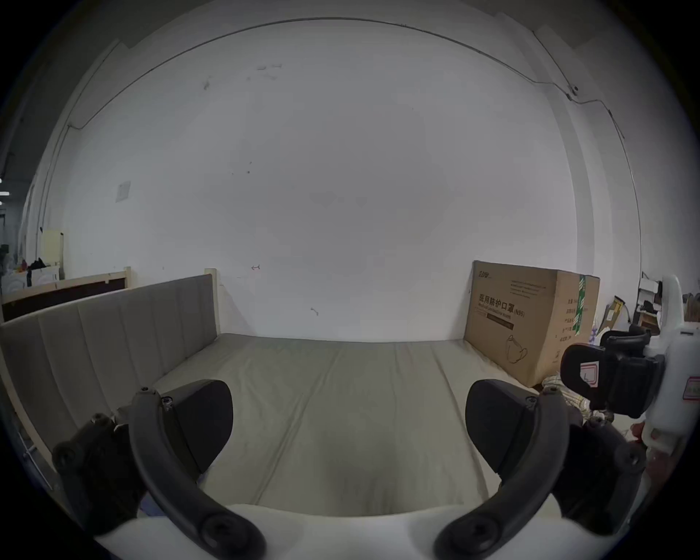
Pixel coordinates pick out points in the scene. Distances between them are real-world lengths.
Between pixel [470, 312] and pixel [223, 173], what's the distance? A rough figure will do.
1687 mm

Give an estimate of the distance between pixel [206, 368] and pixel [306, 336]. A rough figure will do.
553 mm

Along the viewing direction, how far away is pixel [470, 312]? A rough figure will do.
1112 mm

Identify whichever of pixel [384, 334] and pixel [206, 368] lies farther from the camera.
Pixel [384, 334]

